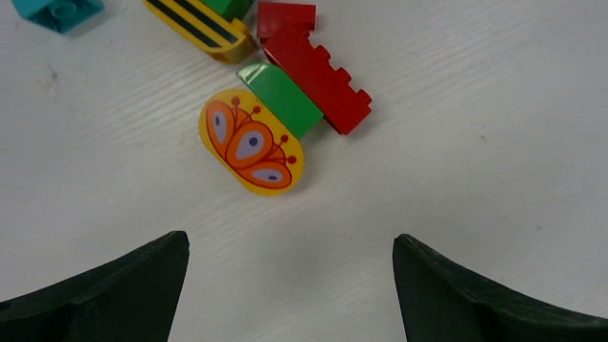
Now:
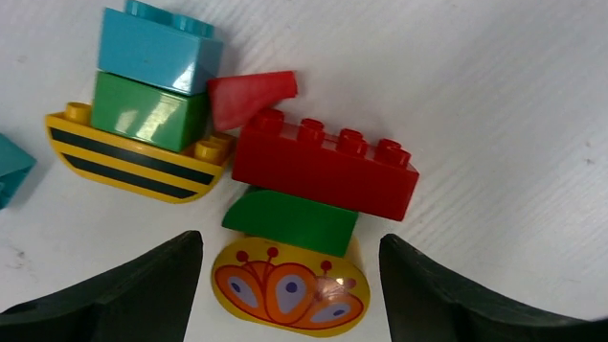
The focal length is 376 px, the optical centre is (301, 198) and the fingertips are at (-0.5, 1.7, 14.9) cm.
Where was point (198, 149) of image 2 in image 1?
[234, 21]
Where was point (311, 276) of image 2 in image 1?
[271, 141]
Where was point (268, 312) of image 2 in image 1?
[226, 151]
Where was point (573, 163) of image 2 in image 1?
[471, 134]
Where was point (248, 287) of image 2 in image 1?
[225, 125]
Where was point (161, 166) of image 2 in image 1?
[205, 20]
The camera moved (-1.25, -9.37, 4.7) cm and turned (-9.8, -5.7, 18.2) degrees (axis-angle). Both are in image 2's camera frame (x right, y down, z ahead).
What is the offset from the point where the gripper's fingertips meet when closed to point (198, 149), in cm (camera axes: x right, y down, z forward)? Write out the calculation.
Match in image 1: (234, 21)
Lens distortion: small
Without the rotation = (234, 21) rotated by (9.8, 5.7, -18.2) degrees = (201, -32)
Disparity in y = -32 - 149 = -181 px
Pixels from centre = -32 - 198 = -230 px
Depth = (focal length · move down - pixels from centre · move ahead) / disparity = (376 · (-9.37) - (-230) · 4.7) / (-181) = (-3523.12 - (-1081)) / (-181) = -2442.12 / (-181) = 13.5 cm
Right of the camera = (x - centre x) · depth / focal length = (198 - 301) · 13.5 / 376 = -3.7 cm
Down from the camera = (y - centre y) · depth / focal length = (149 - 198) · 13.5 / 376 = -1.8 cm
Offset = (right, down, depth) - fingertips = (-3.7, -1.8, 13.5) - (-0.5, 1.7, 14.9) = (-3.2, -3.5, -1.4) cm
Between the fingers? no
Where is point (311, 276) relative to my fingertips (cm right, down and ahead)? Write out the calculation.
Match in image 1: (271, 141)
Lens distortion: small
Without the rotation = (271, 141) rotated by (9.8, 5.7, -18.2) degrees = (280, 81)
Disparity in y = 81 - 276 = -195 px
Pixels from centre = 81 - 198 = -117 px
Depth = (focal length · move down - pixels from centre · move ahead) / disparity = (376 · (-9.37) - (-117) · 4.7) / (-195) = (-3523.12 - (-549.9)) / (-195) = -2973.22 / (-195) = 15.2 cm
Right of the camera = (x - centre x) · depth / focal length = (311 - 301) · 15.2 / 376 = 0.4 cm
Down from the camera = (y - centre y) · depth / focal length = (276 - 198) · 15.2 / 376 = 3.2 cm
Offset = (right, down, depth) - fingertips = (0.4, 3.2, 15.2) - (-0.5, 1.7, 14.9) = (0.9, 1.5, 0.3) cm
Between the fingers? maybe
